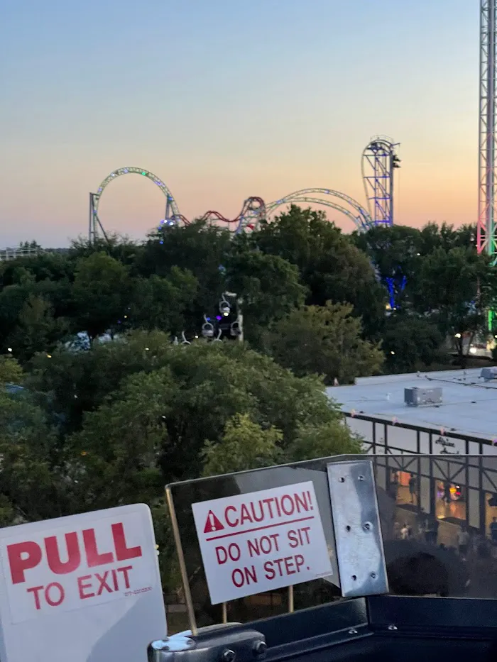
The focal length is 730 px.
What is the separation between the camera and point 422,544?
10.7ft

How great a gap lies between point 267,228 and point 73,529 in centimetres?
4489

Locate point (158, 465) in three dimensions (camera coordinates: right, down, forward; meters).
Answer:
(-1.78, 2.65, 14.41)

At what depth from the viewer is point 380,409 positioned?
17.0 meters

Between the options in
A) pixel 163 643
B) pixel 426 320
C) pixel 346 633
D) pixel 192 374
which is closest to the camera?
pixel 163 643

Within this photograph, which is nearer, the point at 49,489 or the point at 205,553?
the point at 205,553

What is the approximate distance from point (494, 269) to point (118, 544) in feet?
140

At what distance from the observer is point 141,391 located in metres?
14.4

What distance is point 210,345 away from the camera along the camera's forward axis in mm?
17766

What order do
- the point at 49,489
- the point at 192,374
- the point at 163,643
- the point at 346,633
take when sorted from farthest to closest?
the point at 192,374 > the point at 49,489 > the point at 346,633 > the point at 163,643

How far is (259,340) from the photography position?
117 feet

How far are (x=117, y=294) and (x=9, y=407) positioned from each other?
23.7 meters

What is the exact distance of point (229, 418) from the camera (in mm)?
14031

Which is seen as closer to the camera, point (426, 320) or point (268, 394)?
point (268, 394)

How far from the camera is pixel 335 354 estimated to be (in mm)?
33656

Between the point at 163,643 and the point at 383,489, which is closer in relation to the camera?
the point at 163,643

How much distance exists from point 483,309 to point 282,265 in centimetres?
1256

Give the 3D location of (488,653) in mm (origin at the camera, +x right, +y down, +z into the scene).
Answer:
(924, 1243, 2811)

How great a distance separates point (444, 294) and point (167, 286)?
17116mm

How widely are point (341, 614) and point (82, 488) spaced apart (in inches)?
459

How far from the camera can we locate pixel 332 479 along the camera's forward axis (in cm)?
314

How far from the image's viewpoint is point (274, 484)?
310 centimetres

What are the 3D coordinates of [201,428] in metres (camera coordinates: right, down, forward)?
(-0.95, 1.95, 14.62)
